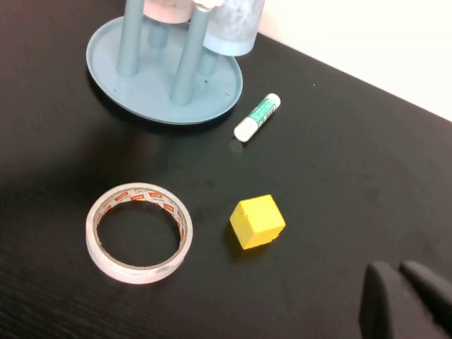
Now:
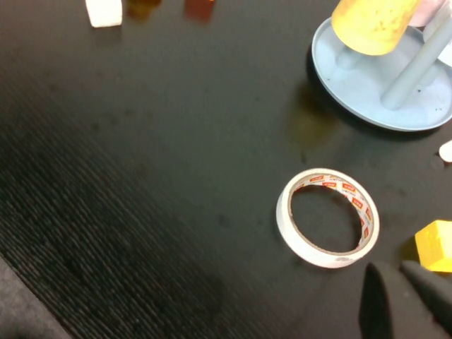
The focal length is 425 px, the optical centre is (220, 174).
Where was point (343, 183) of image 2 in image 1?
[149, 192]
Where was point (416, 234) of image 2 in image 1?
[230, 218]
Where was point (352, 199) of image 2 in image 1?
[163, 205]
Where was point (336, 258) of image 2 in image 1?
[156, 270]
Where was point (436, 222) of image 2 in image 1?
[240, 202]
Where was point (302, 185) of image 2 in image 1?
[109, 207]
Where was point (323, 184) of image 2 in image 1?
[132, 199]
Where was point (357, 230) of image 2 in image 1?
[176, 233]
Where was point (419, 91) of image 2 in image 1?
[206, 82]
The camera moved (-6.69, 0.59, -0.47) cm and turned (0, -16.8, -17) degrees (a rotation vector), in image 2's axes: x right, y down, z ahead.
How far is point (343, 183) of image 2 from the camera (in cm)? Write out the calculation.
In image 1: (149, 192)
Lens distortion: small
Without the rotation = (149, 192) rotated by (0, 16.8, 17) degrees = (271, 189)
Parallax in x = 271 - 343 = -72 px
Pixels from centre = 271 - 220 = 51 px
Depth = (focal length * move right - pixels from centre * move ahead) / parallax = (425 * (-6.69) - 51 * (-0.47)) / (-72) = (-2843.25 - (-23.97)) / (-72) = -2819.28 / (-72) = 39.2 cm
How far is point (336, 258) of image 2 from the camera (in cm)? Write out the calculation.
In image 1: (156, 270)
Lens distortion: small
Without the rotation = (156, 270) rotated by (0, 16.8, 17) degrees = (255, 265)
Parallax in x = 255 - 336 = -81 px
Pixels from centre = 255 - 220 = 35 px
Depth = (focal length * move right - pixels from centre * move ahead) / parallax = (425 * (-6.69) - 35 * (-0.47)) / (-81) = (-2843.25 - (-16.45)) / (-81) = -2826.8 / (-81) = 34.9 cm
